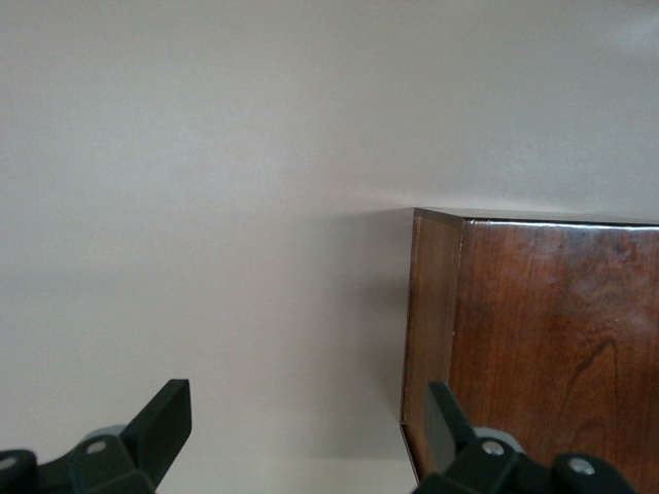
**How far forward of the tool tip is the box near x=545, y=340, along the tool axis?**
0.225 metres.

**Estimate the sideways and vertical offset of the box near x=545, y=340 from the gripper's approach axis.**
Right by 0.220 metres, down by 0.045 metres.

